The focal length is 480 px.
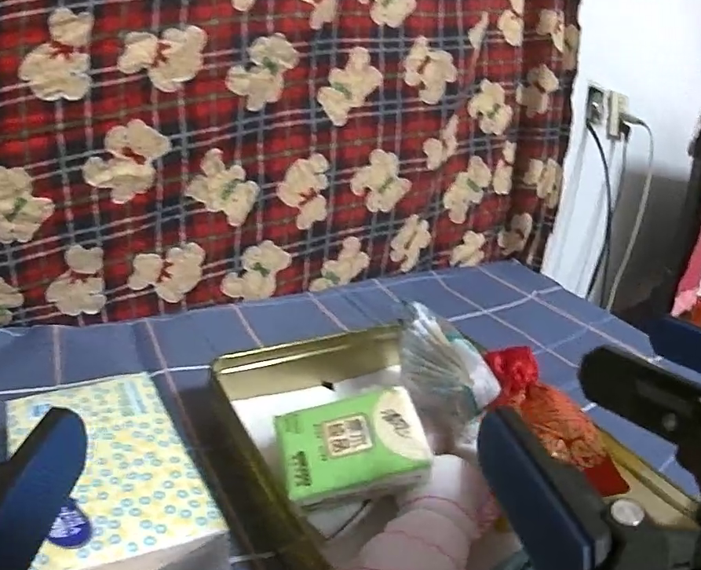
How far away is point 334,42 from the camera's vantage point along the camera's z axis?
44.5cm

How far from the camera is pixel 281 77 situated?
0.423 m

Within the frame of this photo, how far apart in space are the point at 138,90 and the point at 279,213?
19.5 centimetres

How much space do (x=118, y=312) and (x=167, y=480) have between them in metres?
0.286

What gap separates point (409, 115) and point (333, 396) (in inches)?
13.17

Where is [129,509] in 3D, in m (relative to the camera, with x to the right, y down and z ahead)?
(-0.090, 0.097, 0.172)

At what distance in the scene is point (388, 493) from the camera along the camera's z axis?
0.726ft

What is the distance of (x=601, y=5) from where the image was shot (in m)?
0.675

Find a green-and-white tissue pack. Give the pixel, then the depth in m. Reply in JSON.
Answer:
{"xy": [353, 442], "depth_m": 0.216}

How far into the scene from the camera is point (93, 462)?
0.625ft

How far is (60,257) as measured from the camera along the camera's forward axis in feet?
1.204

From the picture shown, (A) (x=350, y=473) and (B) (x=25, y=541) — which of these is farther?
(A) (x=350, y=473)

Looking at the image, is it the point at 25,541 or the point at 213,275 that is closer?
the point at 25,541

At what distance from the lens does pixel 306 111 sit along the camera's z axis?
0.461m

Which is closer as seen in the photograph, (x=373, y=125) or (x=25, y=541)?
(x=25, y=541)

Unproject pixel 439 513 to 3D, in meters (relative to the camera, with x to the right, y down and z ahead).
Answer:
(0.044, 0.106, 0.205)

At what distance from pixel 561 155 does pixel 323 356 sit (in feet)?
1.738

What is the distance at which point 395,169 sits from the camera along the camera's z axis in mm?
543
